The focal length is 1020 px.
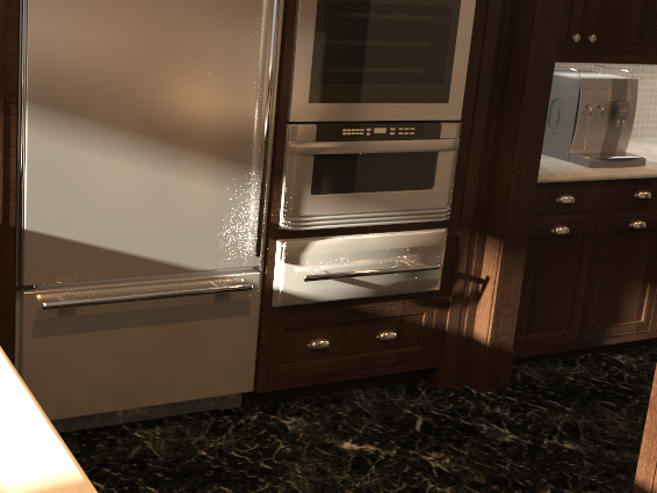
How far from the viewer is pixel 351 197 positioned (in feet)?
12.5

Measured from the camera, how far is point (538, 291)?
4.48 m

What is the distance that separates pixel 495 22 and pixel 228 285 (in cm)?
144

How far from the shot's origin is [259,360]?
3.85 m

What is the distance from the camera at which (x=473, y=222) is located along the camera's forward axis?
419 cm

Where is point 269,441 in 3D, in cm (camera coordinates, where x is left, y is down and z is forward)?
(21, 71, 372)

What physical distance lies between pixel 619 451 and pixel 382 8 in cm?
187

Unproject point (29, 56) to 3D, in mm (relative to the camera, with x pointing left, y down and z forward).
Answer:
(917, -584, 3078)

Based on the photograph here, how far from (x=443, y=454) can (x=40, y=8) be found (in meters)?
2.09

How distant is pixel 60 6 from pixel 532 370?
2663 mm

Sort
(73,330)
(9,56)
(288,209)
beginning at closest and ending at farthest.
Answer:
(9,56), (73,330), (288,209)

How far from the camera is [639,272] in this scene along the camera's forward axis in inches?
188

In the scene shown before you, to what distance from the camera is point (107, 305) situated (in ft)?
11.3

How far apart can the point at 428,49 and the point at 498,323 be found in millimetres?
1187

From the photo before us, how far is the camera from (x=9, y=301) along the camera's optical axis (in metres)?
3.27

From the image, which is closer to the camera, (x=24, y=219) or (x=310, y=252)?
(x=24, y=219)

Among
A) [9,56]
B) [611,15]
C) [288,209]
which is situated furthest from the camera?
[611,15]

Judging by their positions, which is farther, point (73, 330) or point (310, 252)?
point (310, 252)

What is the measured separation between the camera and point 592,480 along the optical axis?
3700 mm

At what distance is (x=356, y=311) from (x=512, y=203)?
2.50 feet

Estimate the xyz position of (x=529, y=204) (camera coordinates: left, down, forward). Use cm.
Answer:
(-81, -17, 419)

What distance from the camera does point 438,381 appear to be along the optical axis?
4331 millimetres

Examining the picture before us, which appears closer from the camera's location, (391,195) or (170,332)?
(170,332)
